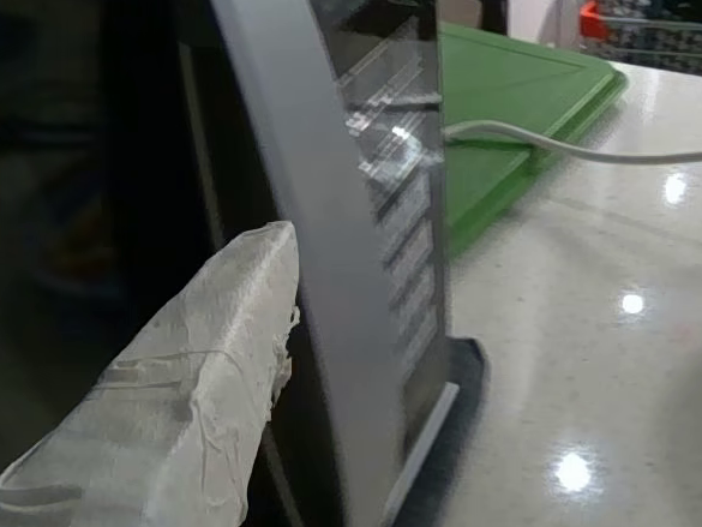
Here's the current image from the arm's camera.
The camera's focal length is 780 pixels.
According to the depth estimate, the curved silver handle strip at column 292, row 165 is 15cm from the camera.
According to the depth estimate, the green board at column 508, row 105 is 59cm from the camera.
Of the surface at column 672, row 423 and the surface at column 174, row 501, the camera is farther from the surface at column 672, row 423.
